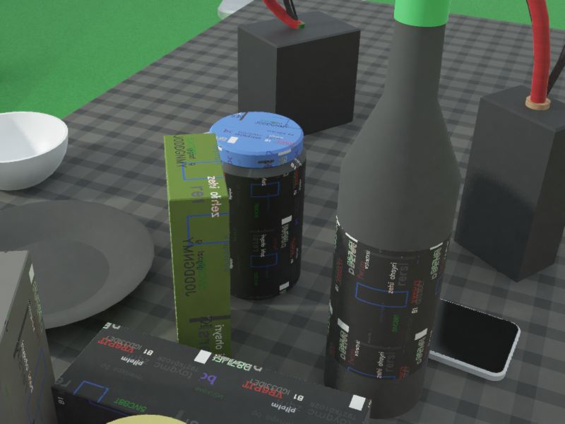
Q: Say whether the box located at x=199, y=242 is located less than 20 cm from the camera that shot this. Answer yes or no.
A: No
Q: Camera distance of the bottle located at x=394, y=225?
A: ~43.7 cm
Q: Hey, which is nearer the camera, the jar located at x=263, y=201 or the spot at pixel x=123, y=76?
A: The jar located at x=263, y=201
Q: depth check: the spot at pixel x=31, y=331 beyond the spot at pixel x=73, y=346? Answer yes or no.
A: No
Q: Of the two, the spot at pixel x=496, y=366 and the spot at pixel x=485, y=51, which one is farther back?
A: The spot at pixel x=485, y=51
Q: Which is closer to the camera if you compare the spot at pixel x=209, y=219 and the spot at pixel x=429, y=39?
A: The spot at pixel x=429, y=39
